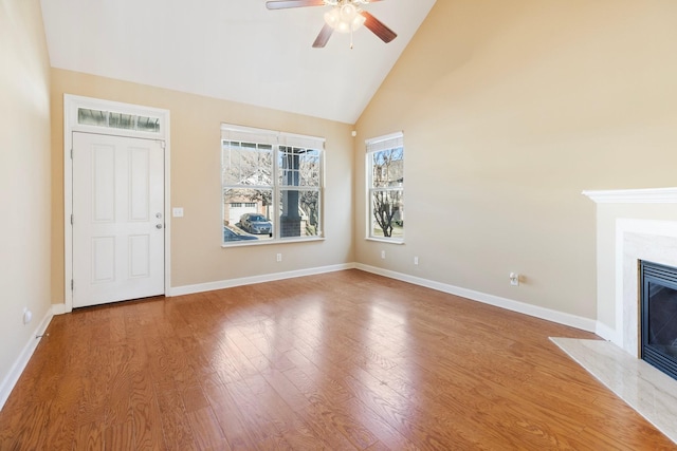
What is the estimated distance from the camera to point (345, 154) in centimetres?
573

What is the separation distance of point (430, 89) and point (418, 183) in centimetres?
131

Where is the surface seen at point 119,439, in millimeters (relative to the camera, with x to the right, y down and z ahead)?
(-1109, 1085, 1564)

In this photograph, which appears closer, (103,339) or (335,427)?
(335,427)

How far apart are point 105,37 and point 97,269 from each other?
2.60 m

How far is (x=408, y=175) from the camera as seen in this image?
4.75 m

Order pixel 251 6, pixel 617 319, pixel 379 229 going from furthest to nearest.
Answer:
pixel 379 229, pixel 251 6, pixel 617 319

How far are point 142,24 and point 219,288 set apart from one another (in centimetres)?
330

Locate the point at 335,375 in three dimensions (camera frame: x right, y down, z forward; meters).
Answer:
(-0.02, 1.06, 2.18)

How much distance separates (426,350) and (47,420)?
2490 millimetres

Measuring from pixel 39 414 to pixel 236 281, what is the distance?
2.88 m

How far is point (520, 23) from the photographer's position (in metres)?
3.32

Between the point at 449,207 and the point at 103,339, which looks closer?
the point at 103,339

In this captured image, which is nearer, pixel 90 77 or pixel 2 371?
pixel 2 371

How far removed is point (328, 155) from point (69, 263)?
3.89 m

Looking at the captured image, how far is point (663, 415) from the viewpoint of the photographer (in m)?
1.73

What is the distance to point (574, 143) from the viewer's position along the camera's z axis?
2977 mm

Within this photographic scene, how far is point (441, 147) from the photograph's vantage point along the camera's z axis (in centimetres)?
425

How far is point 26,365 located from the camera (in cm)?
229

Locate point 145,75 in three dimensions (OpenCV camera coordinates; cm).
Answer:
(-236, -184, 379)

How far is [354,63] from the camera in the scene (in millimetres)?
4660

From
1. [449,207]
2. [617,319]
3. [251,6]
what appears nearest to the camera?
[617,319]

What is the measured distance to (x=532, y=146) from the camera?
129 inches
